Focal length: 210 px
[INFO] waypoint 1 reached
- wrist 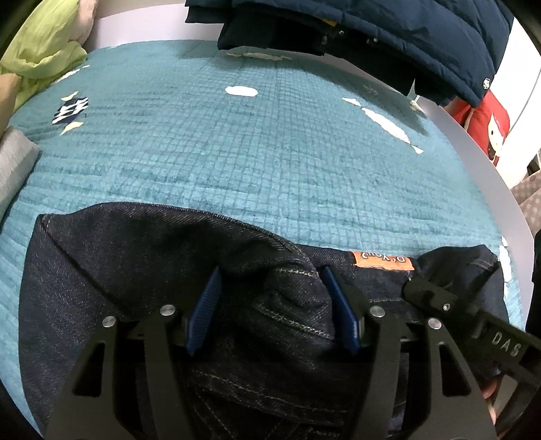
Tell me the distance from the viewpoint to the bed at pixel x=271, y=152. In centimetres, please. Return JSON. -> {"answer_cm": 18.7}
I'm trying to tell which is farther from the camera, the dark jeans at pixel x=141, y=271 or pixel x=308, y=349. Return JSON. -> {"answer": "dark jeans at pixel x=141, y=271"}
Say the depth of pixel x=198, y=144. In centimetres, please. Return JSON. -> {"answer_cm": 17.6}
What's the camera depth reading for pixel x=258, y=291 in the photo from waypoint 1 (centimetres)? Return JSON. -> {"answer_cm": 9.9}
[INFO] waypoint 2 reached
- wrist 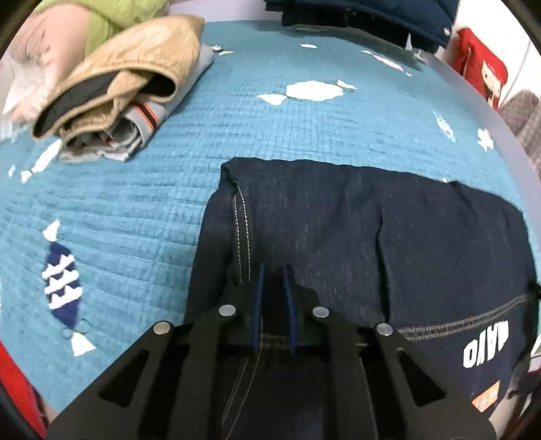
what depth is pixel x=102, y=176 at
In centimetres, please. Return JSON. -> {"answer_cm": 18.5}
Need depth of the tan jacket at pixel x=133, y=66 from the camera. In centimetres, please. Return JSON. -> {"answer_cm": 14.1}
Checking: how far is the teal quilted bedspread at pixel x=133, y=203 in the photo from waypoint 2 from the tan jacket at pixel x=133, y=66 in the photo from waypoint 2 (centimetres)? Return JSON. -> {"answer_cm": 14.9}
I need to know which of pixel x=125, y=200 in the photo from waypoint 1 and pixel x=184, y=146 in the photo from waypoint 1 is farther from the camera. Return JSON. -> {"answer": "pixel x=184, y=146 in the photo from waypoint 1"}
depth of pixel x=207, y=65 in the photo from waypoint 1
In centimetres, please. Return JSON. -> {"answer_cm": 32.2}
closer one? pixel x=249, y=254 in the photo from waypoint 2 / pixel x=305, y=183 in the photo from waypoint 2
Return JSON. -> {"answer": "pixel x=249, y=254 in the photo from waypoint 2"}
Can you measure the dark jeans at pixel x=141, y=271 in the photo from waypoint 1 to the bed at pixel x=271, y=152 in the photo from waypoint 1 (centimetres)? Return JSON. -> {"answer_cm": 14.6}
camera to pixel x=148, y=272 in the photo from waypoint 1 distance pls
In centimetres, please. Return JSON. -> {"answer_cm": 10.2}
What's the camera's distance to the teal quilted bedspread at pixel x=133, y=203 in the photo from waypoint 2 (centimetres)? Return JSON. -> {"answer_cm": 17.2}
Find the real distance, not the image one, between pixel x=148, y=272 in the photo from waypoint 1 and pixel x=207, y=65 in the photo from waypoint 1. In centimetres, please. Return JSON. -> {"answer_cm": 40.7}
